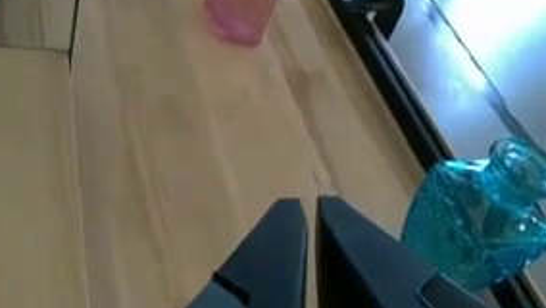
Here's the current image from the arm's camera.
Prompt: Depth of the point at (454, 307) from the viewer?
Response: Approximately 6.9 centimeters.

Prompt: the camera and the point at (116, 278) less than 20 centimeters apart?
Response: nope

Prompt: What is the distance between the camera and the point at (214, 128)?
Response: 50.7 centimeters.

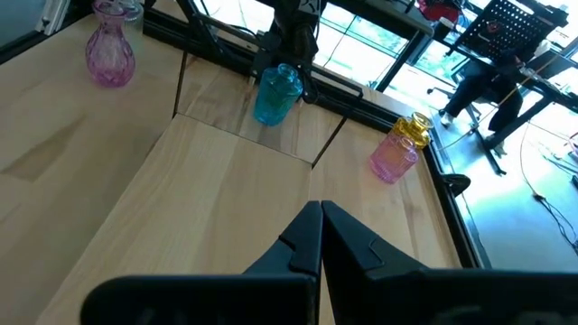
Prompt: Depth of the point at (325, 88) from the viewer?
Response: Approximately 65.6 centimeters.

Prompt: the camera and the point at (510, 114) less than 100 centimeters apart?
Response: nope

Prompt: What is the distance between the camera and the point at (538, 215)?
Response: 258.2 centimeters.

